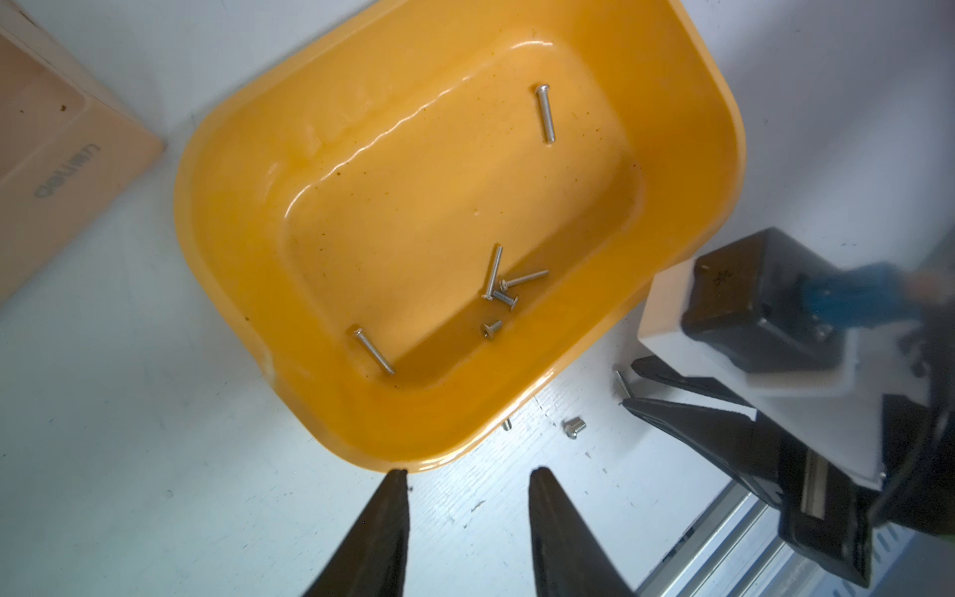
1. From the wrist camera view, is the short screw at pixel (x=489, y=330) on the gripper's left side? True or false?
False.
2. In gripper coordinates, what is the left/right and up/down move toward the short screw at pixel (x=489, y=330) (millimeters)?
10 mm to the right, 22 mm down.
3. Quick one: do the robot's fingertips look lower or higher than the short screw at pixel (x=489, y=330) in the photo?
Lower.
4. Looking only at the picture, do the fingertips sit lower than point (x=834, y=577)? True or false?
False.
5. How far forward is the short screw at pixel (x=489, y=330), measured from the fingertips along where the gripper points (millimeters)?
109 mm.
